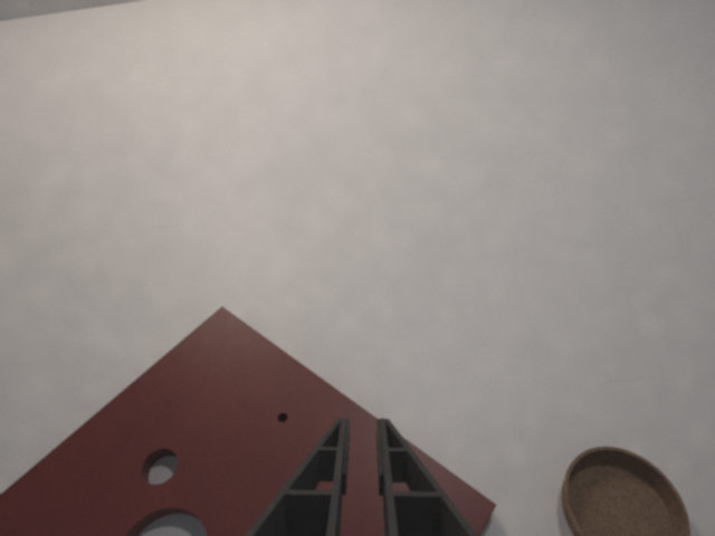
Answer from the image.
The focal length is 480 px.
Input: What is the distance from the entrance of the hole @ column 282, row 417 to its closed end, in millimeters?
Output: ~5 millimetres
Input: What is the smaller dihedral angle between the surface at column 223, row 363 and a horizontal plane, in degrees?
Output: ~0 deg
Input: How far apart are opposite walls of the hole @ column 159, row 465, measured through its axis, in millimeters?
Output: ~16 millimetres
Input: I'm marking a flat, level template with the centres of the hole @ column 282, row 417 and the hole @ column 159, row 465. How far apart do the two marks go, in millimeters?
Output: ~58 millimetres
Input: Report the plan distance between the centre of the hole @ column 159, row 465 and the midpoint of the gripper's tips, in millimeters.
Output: ~93 millimetres
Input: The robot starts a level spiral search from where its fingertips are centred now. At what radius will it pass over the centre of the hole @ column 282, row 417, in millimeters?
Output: ~51 millimetres
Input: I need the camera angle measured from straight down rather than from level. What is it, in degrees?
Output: ~41 deg
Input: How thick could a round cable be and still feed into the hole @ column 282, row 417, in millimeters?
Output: ~5 millimetres
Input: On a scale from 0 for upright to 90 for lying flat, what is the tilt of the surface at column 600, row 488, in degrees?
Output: ~90 deg
